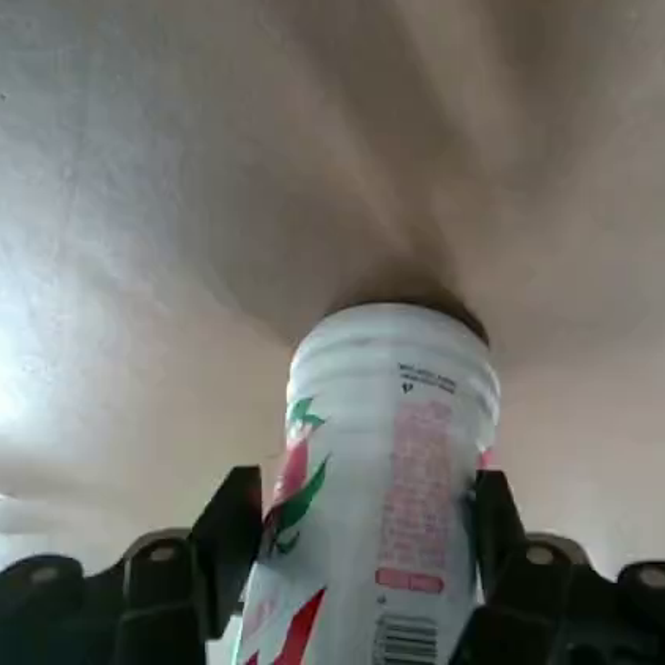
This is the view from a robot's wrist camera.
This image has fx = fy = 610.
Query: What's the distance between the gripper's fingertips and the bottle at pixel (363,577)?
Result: approximately 3.6 cm
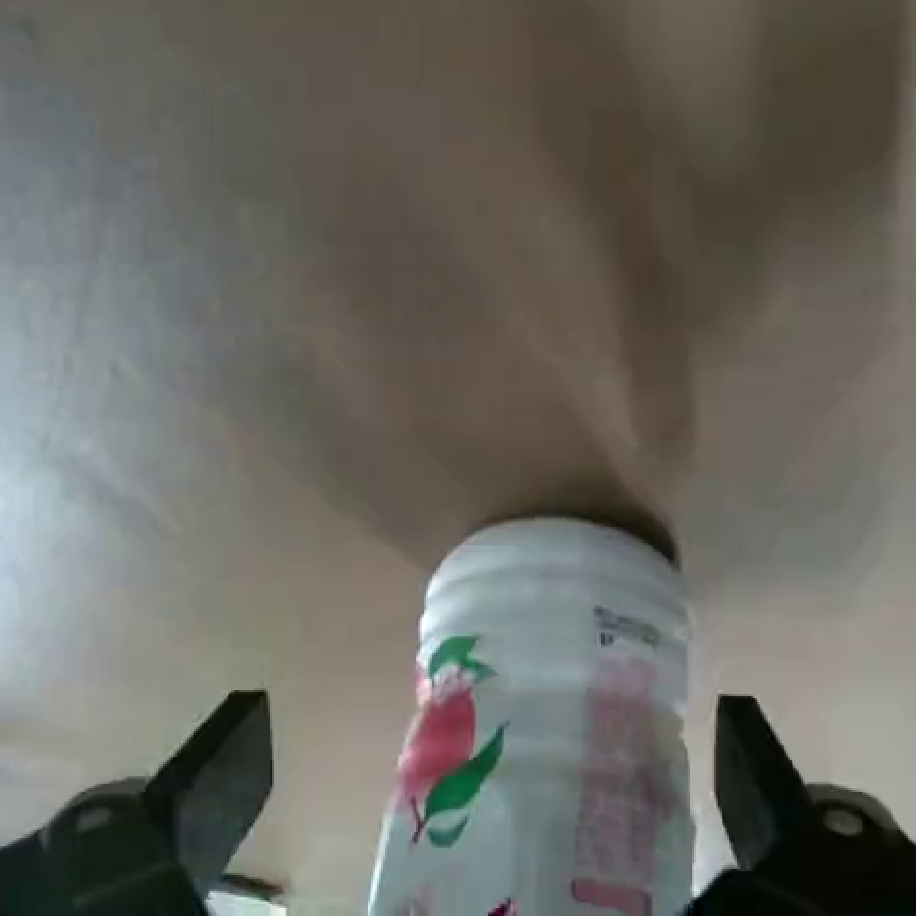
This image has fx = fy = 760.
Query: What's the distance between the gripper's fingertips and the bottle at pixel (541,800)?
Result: approximately 2.6 cm
